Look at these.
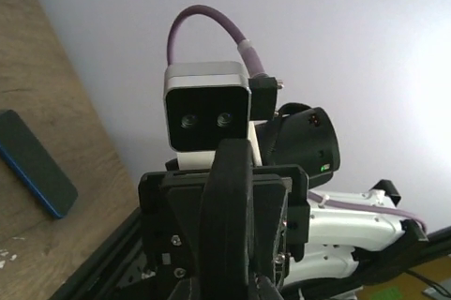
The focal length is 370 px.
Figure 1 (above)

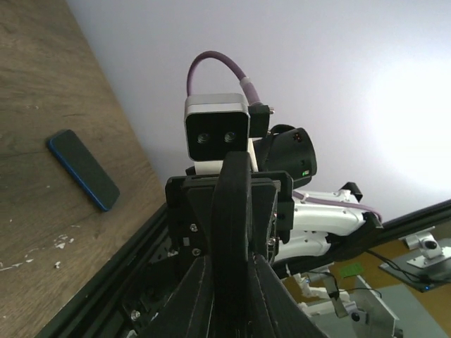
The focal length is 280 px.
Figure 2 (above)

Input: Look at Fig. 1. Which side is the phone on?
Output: left
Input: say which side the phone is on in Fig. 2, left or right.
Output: left
